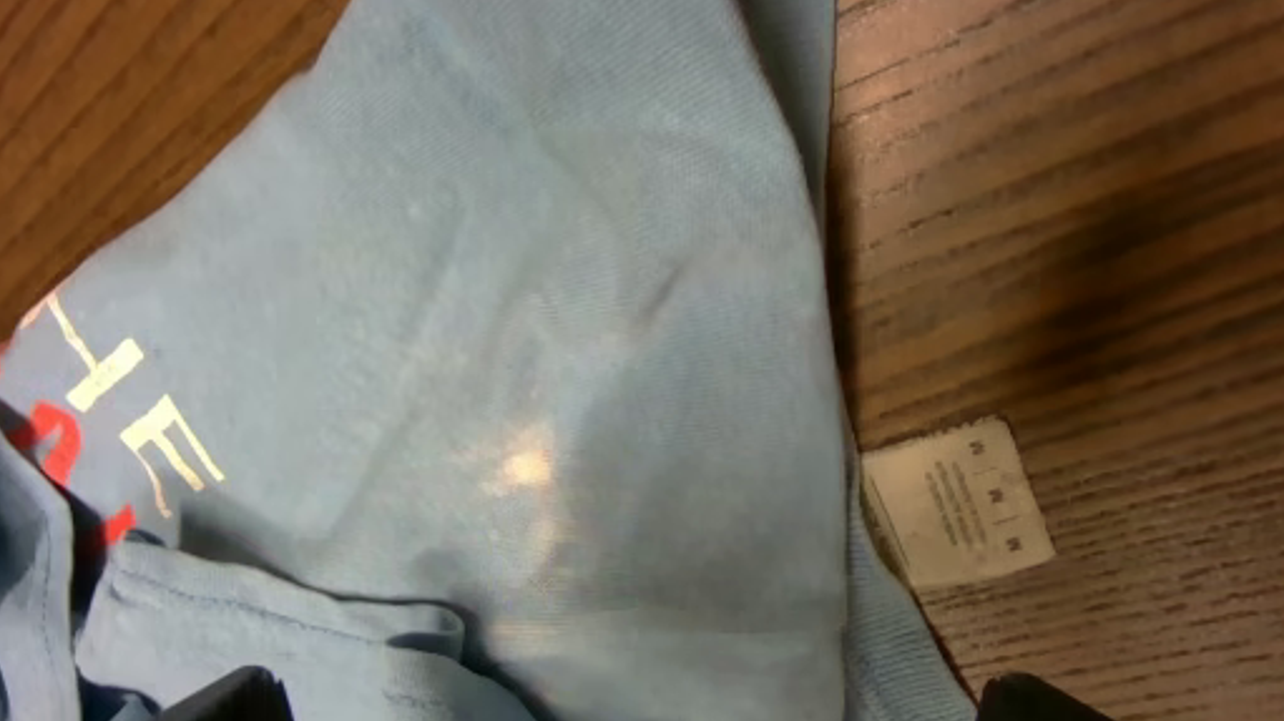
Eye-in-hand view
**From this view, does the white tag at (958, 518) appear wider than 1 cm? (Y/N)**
Y

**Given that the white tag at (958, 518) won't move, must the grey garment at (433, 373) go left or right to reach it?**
right

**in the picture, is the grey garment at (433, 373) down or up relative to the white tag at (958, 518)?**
up

